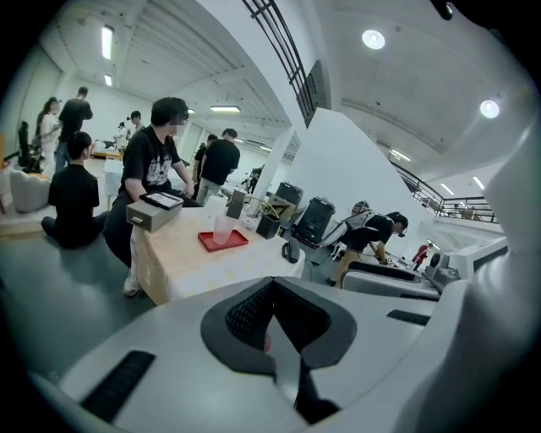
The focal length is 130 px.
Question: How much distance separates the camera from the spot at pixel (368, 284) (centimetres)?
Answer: 9.1

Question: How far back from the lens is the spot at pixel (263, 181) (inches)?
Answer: 115.4

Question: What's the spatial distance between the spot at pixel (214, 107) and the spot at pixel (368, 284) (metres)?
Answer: 4.192

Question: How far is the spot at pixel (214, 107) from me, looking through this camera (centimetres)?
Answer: 260.8

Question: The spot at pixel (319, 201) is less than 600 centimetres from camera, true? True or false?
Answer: True.

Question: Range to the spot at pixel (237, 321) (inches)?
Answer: 2.5

